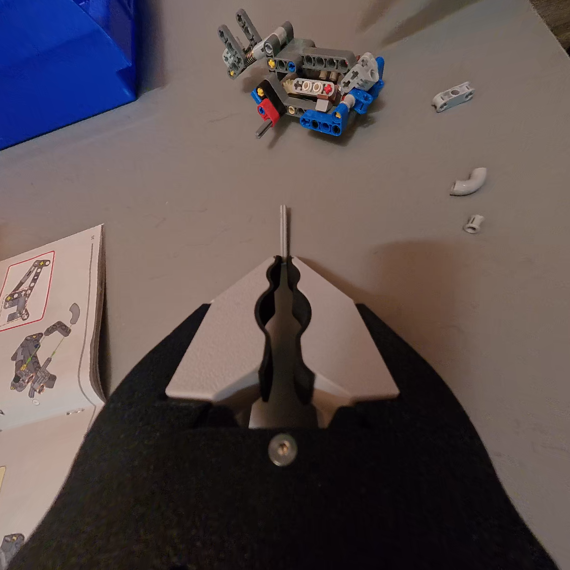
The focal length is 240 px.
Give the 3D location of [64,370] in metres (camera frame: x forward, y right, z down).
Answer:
(0.151, -0.140, 0.054)

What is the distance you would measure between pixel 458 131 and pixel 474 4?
0.373 ft

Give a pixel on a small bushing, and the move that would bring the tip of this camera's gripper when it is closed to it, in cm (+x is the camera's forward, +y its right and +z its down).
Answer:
(473,223), offset (-2.1, 10.4, -1.9)

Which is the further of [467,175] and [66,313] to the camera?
[66,313]

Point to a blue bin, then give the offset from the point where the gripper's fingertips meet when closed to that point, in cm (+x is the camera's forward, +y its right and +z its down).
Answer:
(61, 61), offset (3.1, -17.1, -15.7)

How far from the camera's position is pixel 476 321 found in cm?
12.5

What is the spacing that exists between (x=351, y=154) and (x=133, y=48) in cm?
25.4

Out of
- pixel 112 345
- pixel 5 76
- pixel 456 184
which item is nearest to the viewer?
pixel 456 184

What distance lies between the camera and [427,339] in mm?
128

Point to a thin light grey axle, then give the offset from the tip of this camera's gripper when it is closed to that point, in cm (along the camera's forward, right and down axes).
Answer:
[284, 231], offset (0.2, 0.0, -2.0)

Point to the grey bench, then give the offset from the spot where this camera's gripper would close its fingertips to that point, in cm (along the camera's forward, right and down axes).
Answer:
(185,185), offset (3.4, -7.8, -6.4)

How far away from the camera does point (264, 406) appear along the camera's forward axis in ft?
0.440

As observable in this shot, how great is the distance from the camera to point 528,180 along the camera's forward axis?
5.43 inches

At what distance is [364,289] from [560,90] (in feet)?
0.570

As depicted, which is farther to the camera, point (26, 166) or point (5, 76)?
point (26, 166)

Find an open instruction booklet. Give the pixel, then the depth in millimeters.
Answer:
(46,324), 169 millimeters

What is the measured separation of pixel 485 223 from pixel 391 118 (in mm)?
95

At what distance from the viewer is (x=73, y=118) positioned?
22.7cm

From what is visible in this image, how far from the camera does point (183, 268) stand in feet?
0.551

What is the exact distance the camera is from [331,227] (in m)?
0.154

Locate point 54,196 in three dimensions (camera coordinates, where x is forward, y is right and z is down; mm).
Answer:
(211, -204, -78)

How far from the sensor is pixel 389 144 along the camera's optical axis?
0.528ft
